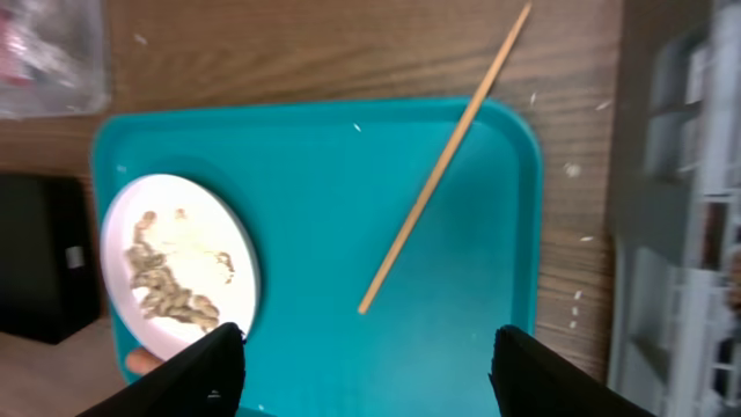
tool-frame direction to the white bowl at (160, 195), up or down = Down.
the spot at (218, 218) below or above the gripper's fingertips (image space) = Above.
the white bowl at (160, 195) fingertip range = 332mm.
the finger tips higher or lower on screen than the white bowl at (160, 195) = Lower.
